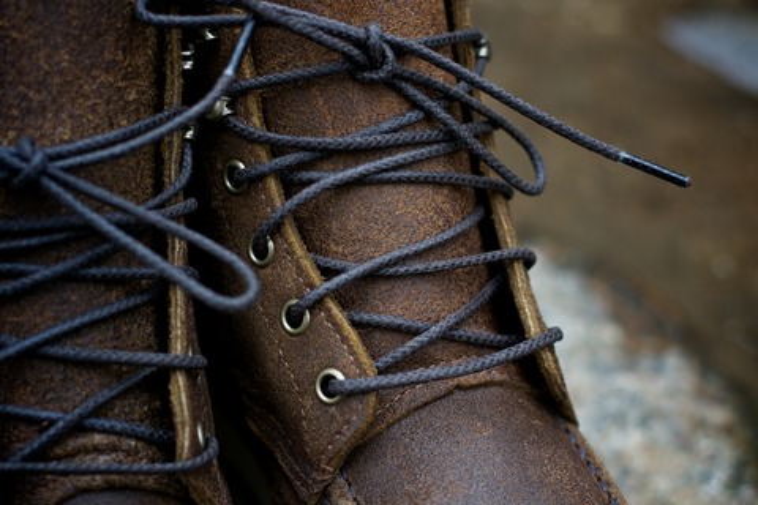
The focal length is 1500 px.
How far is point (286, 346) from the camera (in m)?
0.411
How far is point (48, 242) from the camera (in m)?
0.376
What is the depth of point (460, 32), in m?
0.439
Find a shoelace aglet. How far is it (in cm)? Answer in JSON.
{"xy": [654, 169], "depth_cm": 43.1}
